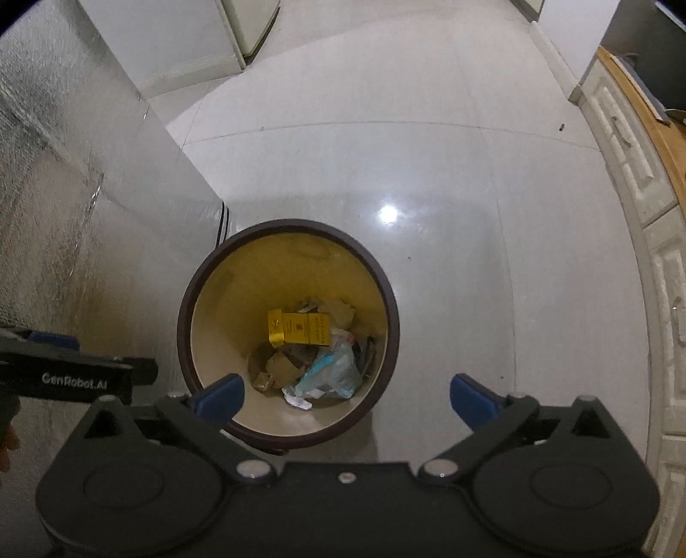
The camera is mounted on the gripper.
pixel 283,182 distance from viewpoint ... 67.9 centimeters
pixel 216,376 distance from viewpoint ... 37.1 centimeters
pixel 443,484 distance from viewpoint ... 5.2 centimeters
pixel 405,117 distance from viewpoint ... 70.6 centimeters
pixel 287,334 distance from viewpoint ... 47.7 centimeters
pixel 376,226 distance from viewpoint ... 63.6 centimeters
